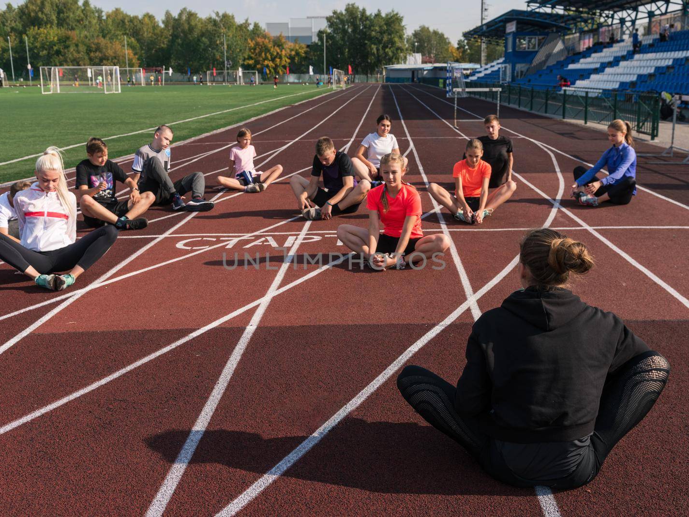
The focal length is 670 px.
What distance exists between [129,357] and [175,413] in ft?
3.57

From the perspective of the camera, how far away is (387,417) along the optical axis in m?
4.55

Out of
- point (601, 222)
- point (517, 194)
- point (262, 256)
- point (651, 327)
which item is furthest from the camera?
point (517, 194)

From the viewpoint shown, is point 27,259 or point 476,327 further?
point 27,259

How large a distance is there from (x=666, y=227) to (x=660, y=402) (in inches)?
231

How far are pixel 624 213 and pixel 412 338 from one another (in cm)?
644

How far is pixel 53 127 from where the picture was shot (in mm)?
26542

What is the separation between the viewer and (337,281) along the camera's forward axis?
7.48 m

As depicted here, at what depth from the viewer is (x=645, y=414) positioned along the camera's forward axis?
150 inches

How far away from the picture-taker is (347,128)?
27.3 meters

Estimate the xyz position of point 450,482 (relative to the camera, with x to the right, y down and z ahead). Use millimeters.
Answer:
(605, 1276, 3809)

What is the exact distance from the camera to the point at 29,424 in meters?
4.45

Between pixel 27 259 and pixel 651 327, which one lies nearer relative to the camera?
pixel 651 327

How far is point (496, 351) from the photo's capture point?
3.39 meters

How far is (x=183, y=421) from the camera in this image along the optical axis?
14.7 ft

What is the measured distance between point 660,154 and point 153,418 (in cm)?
1660

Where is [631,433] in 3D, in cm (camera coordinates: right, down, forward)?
(184, 112, 431)

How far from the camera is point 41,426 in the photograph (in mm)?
4429

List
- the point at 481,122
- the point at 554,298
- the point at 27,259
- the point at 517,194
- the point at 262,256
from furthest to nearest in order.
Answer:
the point at 481,122, the point at 517,194, the point at 262,256, the point at 27,259, the point at 554,298

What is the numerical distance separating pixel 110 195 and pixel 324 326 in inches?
219

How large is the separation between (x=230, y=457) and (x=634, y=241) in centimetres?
688

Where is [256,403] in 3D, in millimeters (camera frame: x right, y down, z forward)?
(-627, 1034, 4743)

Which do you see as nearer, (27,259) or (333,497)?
(333,497)
